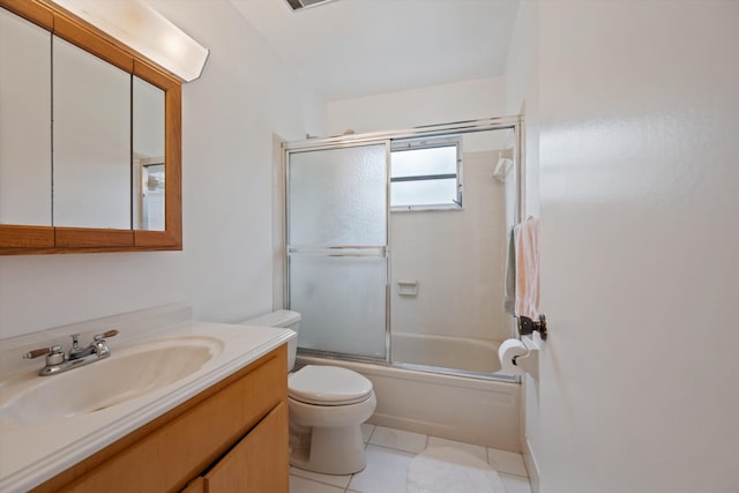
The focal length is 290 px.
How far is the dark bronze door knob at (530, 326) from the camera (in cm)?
86.6
